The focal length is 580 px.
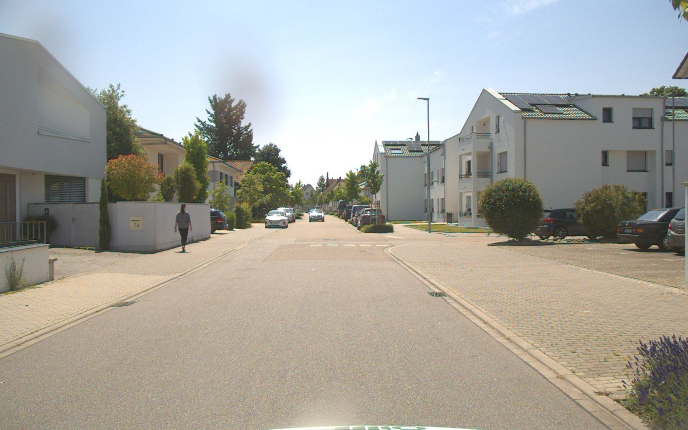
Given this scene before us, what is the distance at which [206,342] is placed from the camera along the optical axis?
689 centimetres

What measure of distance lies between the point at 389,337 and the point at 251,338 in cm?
168

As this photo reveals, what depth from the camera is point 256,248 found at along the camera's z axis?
23594 mm

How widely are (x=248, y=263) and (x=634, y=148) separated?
111 ft

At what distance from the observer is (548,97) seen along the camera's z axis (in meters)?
44.0

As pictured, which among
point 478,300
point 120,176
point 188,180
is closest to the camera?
point 478,300

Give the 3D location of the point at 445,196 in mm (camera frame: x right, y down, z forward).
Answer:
(9368, -1410, 56616)

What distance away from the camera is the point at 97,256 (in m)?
19.1

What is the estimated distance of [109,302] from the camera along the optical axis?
10.3 metres

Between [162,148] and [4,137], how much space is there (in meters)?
22.9

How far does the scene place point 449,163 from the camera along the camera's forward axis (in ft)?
185

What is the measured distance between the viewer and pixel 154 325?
319 inches

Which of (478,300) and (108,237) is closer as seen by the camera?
(478,300)

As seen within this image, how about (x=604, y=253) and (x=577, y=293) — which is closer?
(x=577, y=293)

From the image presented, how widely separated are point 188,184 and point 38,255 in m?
15.8

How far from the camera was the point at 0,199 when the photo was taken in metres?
19.8

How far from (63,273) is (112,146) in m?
14.7

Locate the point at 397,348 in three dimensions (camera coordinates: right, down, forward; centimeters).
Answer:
(54, 148, 655)

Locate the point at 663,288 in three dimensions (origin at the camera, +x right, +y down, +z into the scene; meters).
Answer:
(5.62, 1.32, 10.38)

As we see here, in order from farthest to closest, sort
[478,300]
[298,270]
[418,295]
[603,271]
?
[298,270] > [603,271] > [418,295] > [478,300]

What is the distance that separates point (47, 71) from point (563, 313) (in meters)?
20.8

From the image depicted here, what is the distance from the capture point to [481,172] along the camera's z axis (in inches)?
1852
